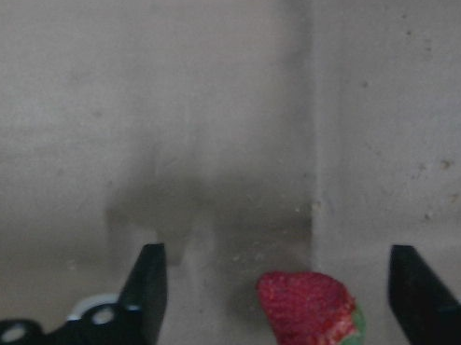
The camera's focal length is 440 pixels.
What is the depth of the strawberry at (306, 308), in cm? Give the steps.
Real size ≈ 3.2 cm
Edge pixels: (262, 308), (356, 308)
Apparent size = 356 - 262 = 94 px
Depth = focal length * real size / apparent size = 440 * 3.2 / 94 = 15.0 cm
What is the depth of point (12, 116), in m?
0.142
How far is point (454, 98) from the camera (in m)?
0.164
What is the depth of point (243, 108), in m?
0.153
